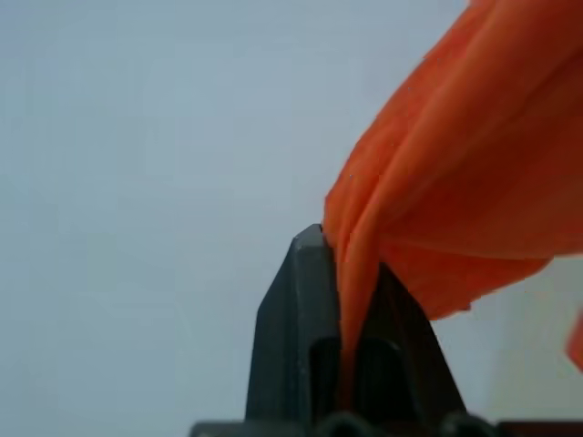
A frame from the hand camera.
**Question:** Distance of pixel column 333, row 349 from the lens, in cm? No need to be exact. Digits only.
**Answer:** 6

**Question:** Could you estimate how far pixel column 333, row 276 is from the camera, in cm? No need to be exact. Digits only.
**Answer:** 7

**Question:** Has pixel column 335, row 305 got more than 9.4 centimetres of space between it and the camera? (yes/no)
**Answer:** No.

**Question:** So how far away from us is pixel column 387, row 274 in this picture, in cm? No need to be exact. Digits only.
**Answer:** 7

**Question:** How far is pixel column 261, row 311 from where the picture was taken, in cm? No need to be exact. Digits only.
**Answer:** 7

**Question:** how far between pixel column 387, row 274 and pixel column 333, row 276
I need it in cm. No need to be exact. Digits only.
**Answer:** 1

